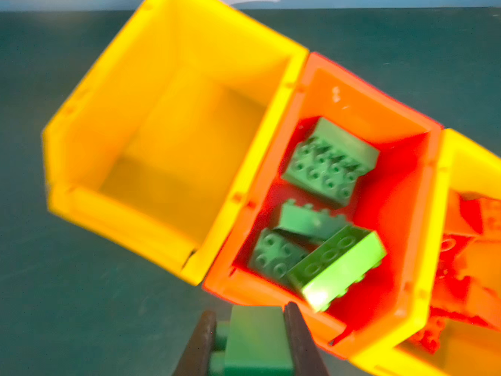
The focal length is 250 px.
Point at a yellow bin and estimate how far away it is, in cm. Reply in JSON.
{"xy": [157, 136], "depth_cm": 23.0}
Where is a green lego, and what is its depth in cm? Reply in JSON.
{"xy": [321, 277], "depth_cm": 17.3}
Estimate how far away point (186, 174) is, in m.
0.227
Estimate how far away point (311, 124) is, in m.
0.245
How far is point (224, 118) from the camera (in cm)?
24.7
